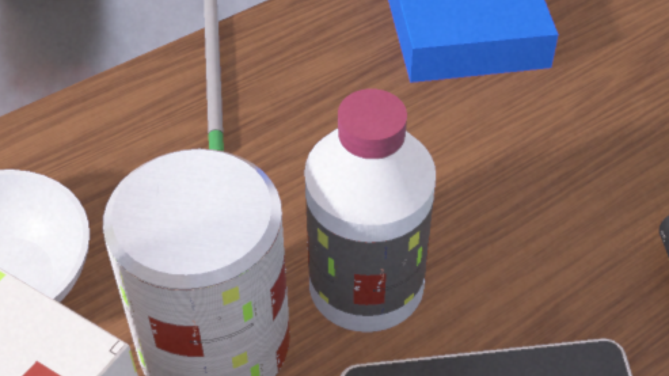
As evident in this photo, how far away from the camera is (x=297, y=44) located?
685 mm

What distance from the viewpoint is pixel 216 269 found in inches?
17.56

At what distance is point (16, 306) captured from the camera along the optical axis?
0.36m

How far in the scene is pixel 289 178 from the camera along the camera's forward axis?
24.30 inches

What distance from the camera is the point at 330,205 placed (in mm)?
487

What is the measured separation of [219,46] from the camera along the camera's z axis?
2.219ft

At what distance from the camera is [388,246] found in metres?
0.50

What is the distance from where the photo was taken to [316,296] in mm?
555
